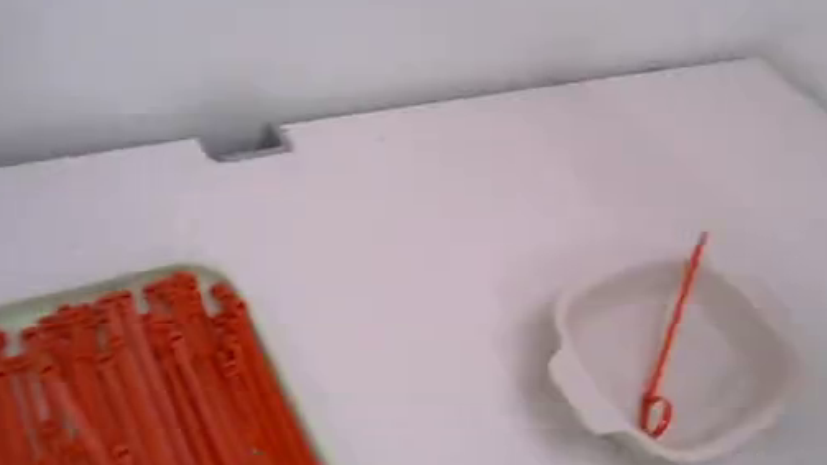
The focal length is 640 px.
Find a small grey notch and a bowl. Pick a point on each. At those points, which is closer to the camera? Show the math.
Small grey notch: pixel (249, 145), depth ≈ 53.9 cm
Bowl: pixel (584, 385), depth ≈ 39.4 cm
Compare the depths: 39.4 < 53.9
Closer: bowl
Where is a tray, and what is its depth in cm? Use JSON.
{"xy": [283, 372], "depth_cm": 38.3}
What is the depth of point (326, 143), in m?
0.531
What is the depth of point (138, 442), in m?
0.323
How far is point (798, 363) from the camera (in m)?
0.470
